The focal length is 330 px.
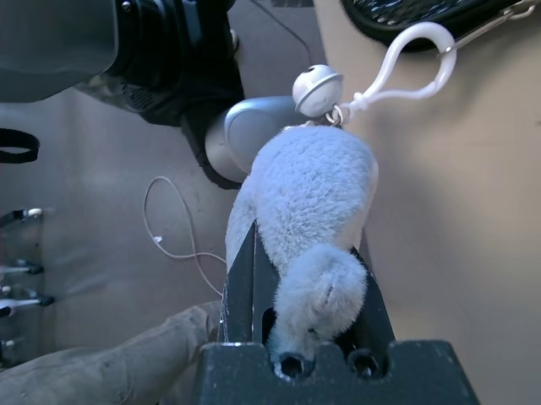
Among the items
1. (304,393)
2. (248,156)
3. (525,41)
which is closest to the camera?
(304,393)

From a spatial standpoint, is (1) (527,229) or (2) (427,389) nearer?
(2) (427,389)

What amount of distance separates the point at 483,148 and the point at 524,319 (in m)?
0.08

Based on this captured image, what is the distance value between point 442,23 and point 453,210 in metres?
0.08

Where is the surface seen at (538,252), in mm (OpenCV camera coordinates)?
(115, 21, 139)

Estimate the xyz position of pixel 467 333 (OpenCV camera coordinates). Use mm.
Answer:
(94, 62, 155)

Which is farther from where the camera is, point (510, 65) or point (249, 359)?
point (510, 65)

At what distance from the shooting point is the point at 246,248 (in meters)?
0.10

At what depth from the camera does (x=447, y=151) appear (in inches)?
6.13

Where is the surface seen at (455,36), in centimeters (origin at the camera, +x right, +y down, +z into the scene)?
(8.1, -7.1, 14.1)

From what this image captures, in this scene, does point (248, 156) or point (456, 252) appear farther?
point (248, 156)

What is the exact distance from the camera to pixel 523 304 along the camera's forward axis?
0.14 meters

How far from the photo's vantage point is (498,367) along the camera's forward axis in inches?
5.84

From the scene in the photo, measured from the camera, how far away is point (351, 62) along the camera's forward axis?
0.18m

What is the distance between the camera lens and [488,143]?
5.77 inches

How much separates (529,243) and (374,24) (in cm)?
12.0

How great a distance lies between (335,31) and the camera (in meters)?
0.18

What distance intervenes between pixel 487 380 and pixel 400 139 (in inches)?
4.71

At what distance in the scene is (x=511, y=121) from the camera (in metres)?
0.14

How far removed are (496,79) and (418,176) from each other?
5.2cm

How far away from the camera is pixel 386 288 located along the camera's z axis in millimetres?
174

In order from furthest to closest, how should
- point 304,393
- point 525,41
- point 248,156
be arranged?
point 248,156 → point 525,41 → point 304,393

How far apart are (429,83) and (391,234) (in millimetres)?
74
